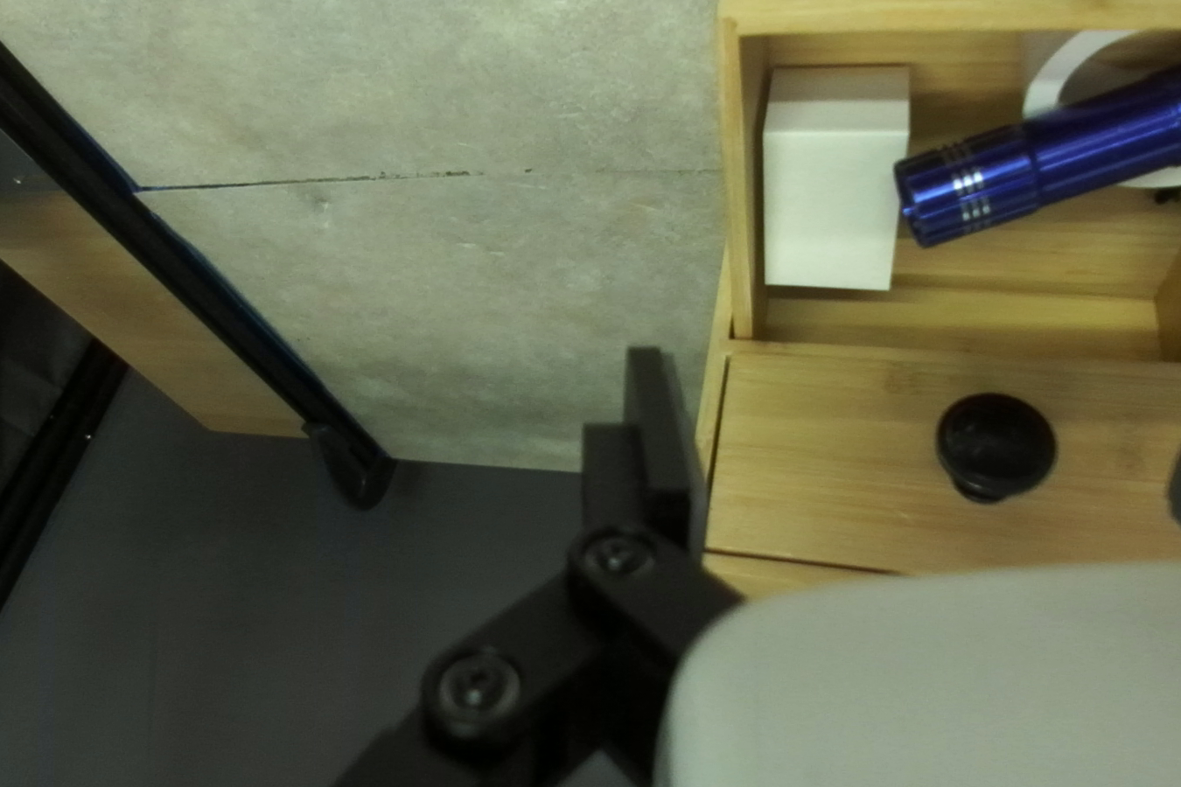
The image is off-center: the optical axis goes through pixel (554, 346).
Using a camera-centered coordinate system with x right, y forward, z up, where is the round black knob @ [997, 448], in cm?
[12.0, 25.4, -2.7]

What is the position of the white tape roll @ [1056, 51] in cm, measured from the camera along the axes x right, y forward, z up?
[12.5, 23.4, 7.5]

